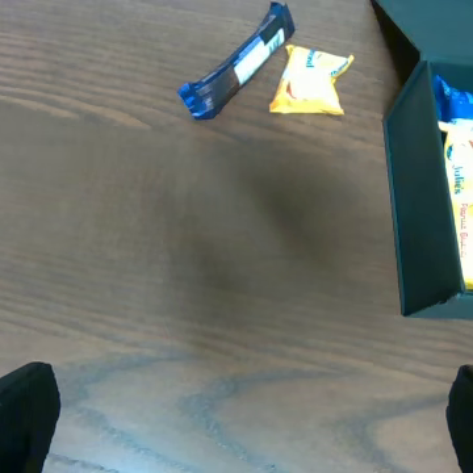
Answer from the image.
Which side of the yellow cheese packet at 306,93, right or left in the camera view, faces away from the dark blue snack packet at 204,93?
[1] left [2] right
2
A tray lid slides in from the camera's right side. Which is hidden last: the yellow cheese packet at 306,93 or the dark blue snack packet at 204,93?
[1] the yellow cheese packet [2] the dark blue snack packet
2
